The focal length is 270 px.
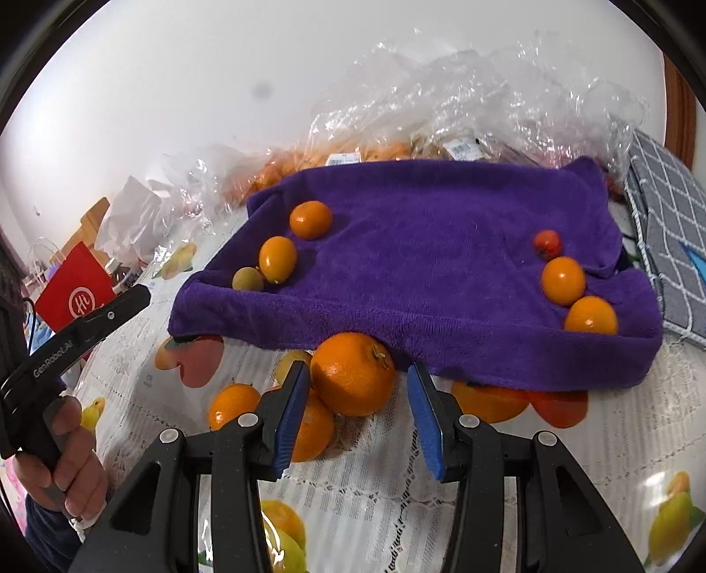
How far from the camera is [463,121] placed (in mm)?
265

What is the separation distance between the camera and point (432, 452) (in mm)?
69

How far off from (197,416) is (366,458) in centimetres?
12.0

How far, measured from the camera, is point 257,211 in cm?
25.6

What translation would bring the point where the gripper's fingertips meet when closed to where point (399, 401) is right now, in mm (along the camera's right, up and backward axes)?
(21, -18, -8)

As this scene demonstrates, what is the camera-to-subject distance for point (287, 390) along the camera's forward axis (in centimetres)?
9.0

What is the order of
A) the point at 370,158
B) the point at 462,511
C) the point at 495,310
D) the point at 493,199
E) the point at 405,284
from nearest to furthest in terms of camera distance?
the point at 462,511 < the point at 495,310 < the point at 405,284 < the point at 493,199 < the point at 370,158

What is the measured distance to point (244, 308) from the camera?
0.169 metres

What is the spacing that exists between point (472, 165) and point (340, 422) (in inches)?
10.19

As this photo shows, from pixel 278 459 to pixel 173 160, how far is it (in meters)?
0.374

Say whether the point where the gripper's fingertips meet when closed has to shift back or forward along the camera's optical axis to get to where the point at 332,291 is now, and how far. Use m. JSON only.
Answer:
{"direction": "forward", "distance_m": 0.069}

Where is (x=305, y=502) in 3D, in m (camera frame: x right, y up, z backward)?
(-0.027, -0.103, -0.108)

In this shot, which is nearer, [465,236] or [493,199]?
[465,236]

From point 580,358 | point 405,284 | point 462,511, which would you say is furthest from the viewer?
point 405,284

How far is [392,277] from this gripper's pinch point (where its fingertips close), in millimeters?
86

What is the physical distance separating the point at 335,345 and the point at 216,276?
0.451 ft

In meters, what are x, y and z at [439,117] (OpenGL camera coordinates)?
(0.106, 0.239, -0.287)

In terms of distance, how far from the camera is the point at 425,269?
19.1 cm

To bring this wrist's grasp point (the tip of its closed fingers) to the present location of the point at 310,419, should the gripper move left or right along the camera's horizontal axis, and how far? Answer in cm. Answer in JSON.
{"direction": "left", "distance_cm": 2.3}

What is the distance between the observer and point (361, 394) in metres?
0.116

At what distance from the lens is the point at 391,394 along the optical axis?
5.05 inches

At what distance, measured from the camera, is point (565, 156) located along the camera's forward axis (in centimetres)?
20.9

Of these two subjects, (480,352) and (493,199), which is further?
(493,199)

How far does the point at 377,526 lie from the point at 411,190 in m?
0.289

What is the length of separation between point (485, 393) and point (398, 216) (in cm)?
17.7

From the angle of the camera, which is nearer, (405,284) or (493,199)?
(405,284)

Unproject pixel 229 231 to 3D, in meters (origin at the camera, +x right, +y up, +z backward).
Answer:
(-0.173, 0.092, -0.328)
